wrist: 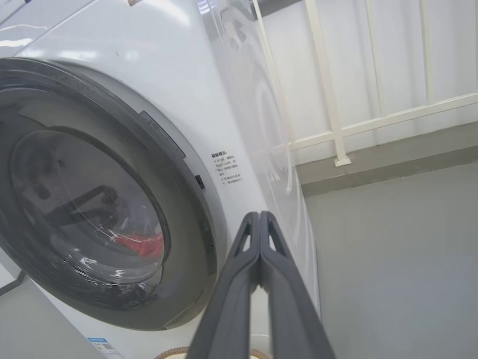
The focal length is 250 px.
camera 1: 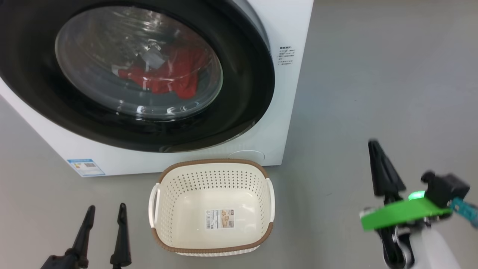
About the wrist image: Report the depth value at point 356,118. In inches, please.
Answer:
~41.2 inches
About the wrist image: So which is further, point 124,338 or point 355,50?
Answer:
point 355,50
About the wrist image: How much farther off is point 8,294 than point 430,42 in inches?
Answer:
~16.9 inches
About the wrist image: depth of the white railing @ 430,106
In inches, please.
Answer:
~36.8 inches
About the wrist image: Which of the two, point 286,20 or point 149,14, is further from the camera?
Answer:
point 286,20
